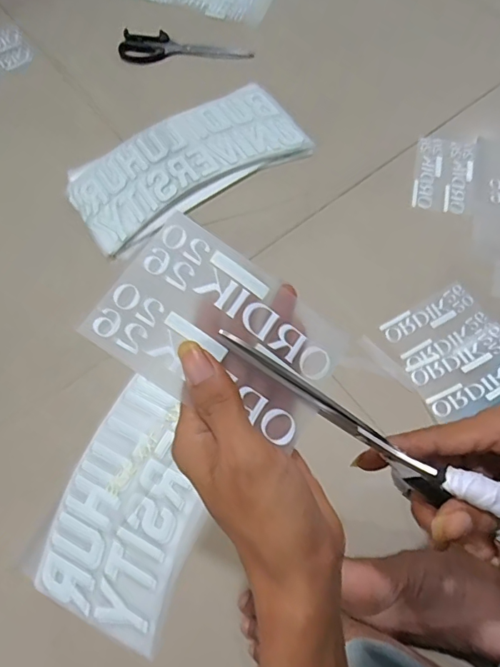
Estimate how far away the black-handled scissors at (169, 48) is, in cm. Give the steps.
Opposite edges: (118, 48), (254, 54)
True span across the line of sight: about 20.6 cm
Span in pixels = sqrt((254 - 118)^2 + (54 - 48)^2) = 136 px
Focal length: about 470 px
Distance from the camera = focal length * true span / span in pixels = 470 * 20.6 / 136 = 71.2 cm
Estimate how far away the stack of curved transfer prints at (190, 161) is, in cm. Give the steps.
Opposite edges: (81, 218), (285, 111)
True span across the line of sight: about 30.9 cm
Span in pixels = sqrt((285 - 81)^2 + (218 - 111)^2) = 230 px
Distance from the camera = focal length * true span / span in pixels = 470 * 30.9 / 230 = 63.1 cm
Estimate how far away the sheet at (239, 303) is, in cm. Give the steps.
Opposite edges: (116, 280), (308, 415)
True span across the line of sight: about 12.3 cm
Span in pixels = sqrt((308 - 116)^2 + (415 - 280)^2) = 235 px
Distance from the camera = focal length * true span / span in pixels = 470 * 12.3 / 235 = 24.6 cm
